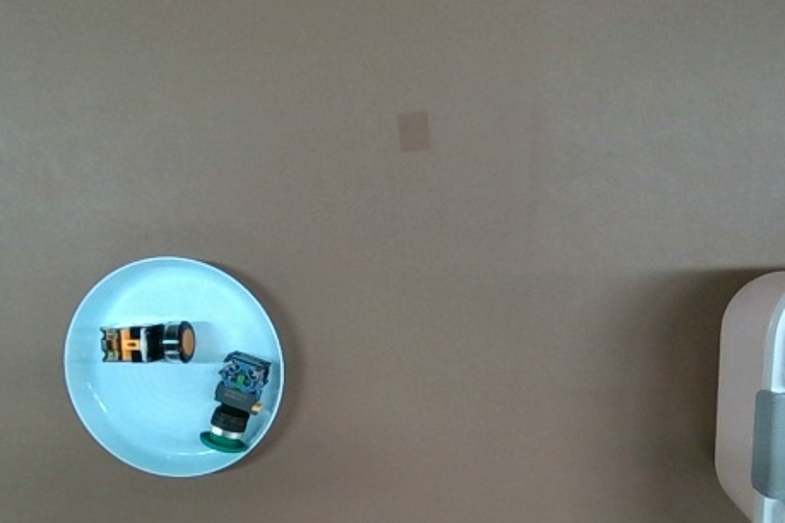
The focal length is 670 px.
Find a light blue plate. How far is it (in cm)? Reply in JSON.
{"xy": [149, 412], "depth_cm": 56.8}
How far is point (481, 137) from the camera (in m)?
0.523
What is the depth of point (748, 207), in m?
0.518
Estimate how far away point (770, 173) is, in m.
0.513
